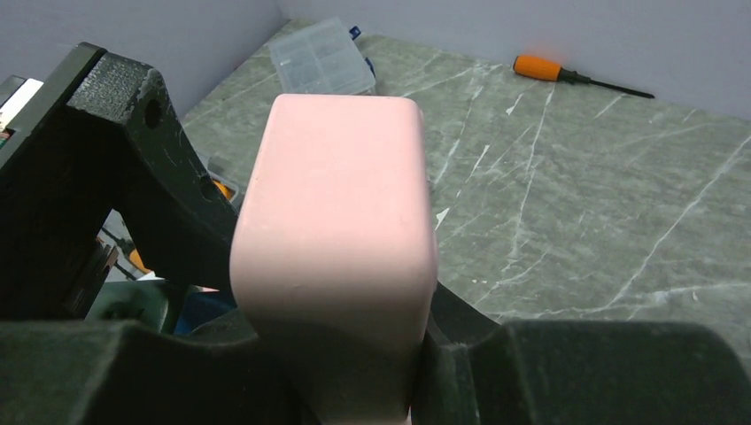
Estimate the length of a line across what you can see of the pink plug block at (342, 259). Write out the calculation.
Real span ≈ 3.0 cm
Endpoints: (230, 259), (436, 259)
Apparent span = 436 - 230 = 206 px
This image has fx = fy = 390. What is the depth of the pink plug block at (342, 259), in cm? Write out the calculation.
Depth = focal length · real span / apparent span = 390 · 3.0 / 206 = 5.7 cm
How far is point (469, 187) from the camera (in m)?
0.482
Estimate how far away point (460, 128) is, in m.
0.538
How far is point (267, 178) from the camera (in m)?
0.063
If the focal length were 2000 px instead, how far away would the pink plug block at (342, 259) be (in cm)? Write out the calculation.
Depth = focal length · real span / apparent span = 2000 · 3.0 / 206 = 29.1 cm
